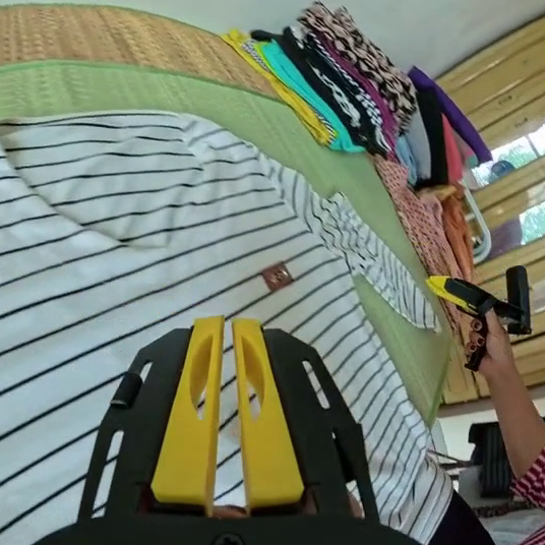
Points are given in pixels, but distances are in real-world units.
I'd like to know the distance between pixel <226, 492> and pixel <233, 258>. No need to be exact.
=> 21cm.
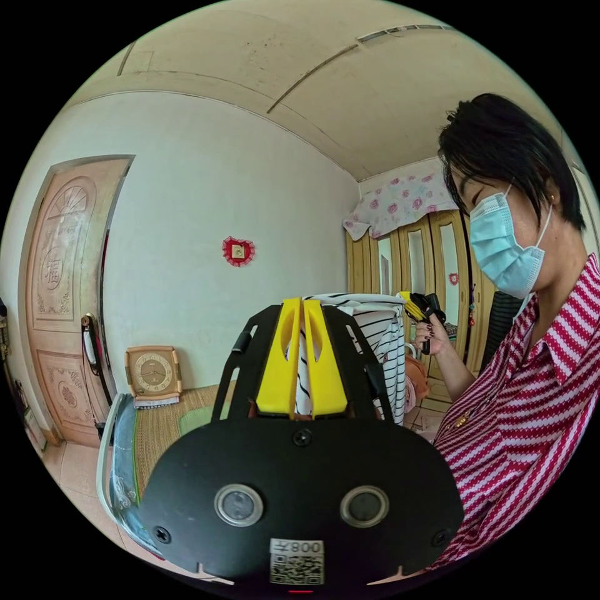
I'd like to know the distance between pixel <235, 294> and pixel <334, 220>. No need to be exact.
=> 197cm.
